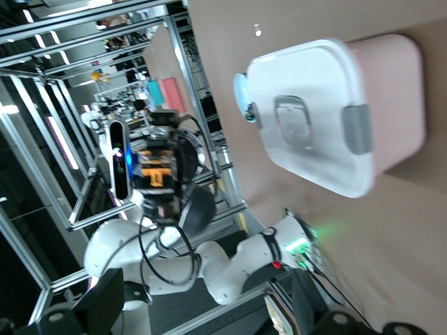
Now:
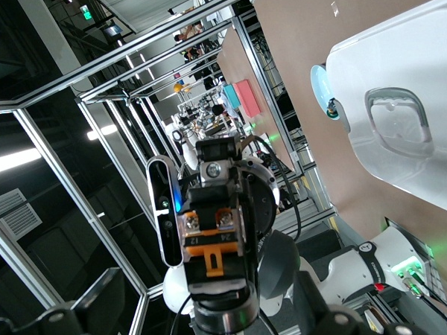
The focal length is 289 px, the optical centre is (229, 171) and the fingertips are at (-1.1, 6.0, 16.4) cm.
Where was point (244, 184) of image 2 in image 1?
[179, 144]
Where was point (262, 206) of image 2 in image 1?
[190, 161]
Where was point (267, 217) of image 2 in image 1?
[192, 168]
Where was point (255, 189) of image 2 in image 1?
[186, 149]
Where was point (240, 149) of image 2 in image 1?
[178, 122]
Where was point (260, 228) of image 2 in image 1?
[187, 175]
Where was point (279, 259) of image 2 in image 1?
[200, 207]
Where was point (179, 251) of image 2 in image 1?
[127, 188]
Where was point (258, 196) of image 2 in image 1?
[187, 155]
